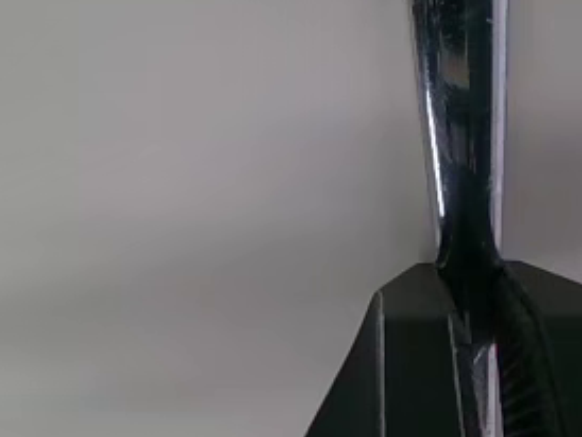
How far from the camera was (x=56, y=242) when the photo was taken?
0.328 ft

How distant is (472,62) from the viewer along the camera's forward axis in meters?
0.088

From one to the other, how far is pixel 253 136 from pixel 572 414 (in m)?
0.047

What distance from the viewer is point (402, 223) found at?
100 millimetres

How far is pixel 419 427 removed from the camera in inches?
2.53

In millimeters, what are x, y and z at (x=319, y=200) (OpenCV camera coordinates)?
(3, -2, 98)

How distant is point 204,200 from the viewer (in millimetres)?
97

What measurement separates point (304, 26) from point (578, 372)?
0.045 metres

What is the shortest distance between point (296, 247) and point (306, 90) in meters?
0.019

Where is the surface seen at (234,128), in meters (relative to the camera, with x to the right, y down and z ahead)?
(-0.006, -0.010, 0.094)

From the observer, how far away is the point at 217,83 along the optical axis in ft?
0.300

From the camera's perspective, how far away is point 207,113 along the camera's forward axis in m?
0.093

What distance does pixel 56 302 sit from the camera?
0.103 metres

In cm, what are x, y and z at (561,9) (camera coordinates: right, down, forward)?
(2.9, -2.2, 8.7)

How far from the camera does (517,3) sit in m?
0.086

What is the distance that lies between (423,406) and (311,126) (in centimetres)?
3.9

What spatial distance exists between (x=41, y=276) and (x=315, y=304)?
0.108ft
